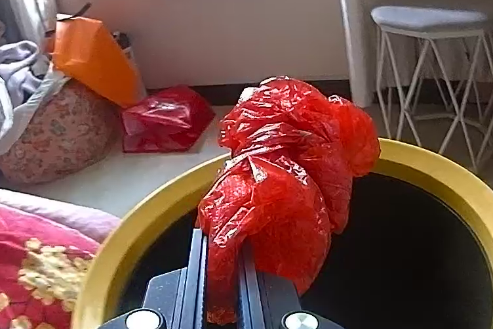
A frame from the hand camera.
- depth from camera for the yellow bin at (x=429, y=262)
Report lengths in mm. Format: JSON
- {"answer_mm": 256}
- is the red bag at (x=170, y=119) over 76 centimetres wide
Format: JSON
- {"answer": false}
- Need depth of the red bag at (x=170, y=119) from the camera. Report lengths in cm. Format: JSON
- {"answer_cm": 147.8}
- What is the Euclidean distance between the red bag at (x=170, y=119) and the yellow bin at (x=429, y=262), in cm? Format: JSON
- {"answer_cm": 128.0}
